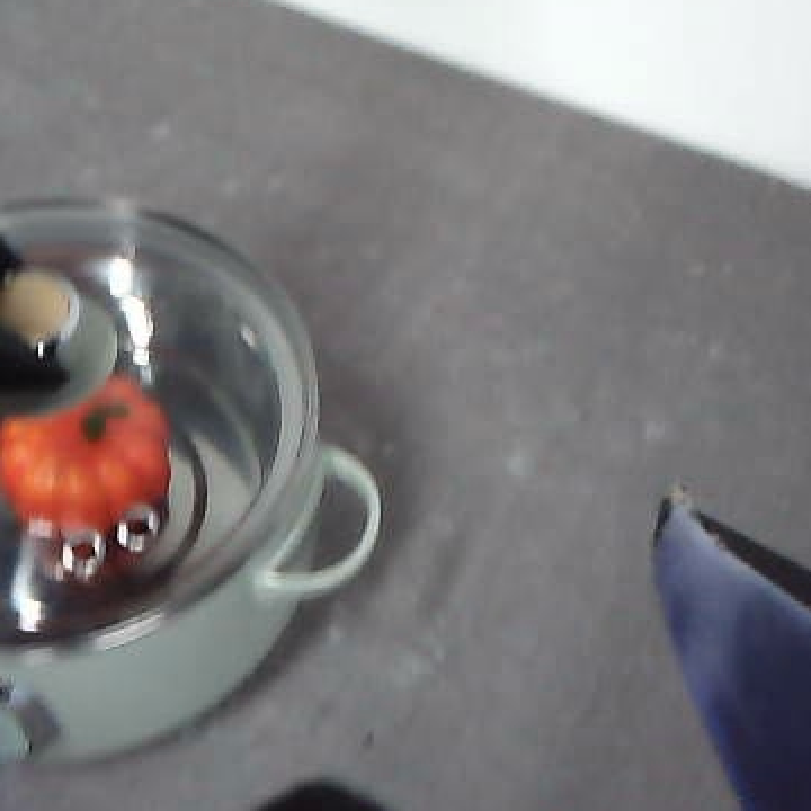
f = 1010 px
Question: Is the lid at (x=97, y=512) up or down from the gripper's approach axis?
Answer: down

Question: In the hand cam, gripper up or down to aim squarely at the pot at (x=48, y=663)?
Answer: down

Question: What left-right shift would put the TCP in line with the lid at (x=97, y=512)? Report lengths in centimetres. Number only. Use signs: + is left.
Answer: +9.1

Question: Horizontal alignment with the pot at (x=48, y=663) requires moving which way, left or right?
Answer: left

